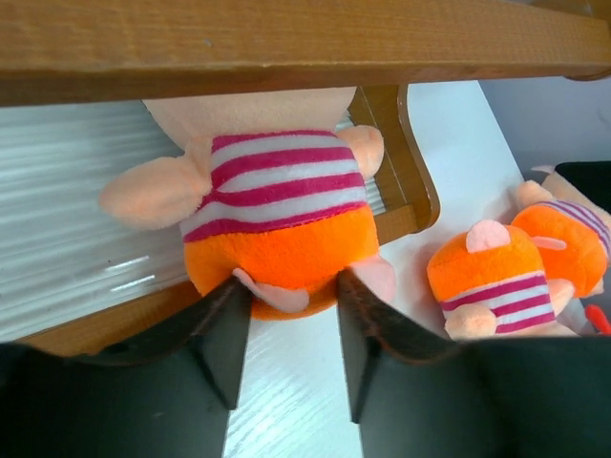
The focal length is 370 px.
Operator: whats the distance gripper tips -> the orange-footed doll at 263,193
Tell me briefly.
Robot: Straight-line range from the fingertips to the orange-footed doll at 263,193: 1.8 inches.
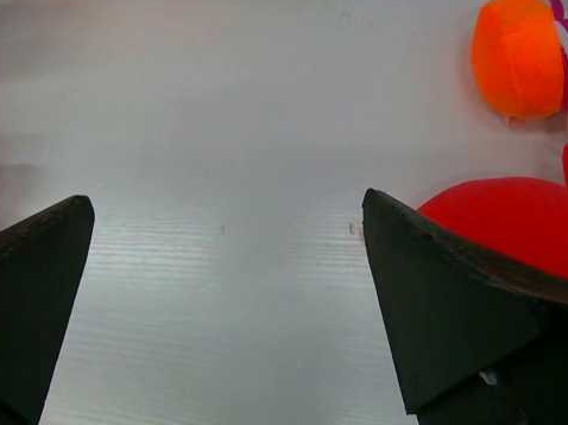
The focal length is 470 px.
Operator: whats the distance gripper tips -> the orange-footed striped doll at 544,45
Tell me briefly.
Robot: Straight-line range from the fingertips to the orange-footed striped doll at 544,45: 9.7 inches.
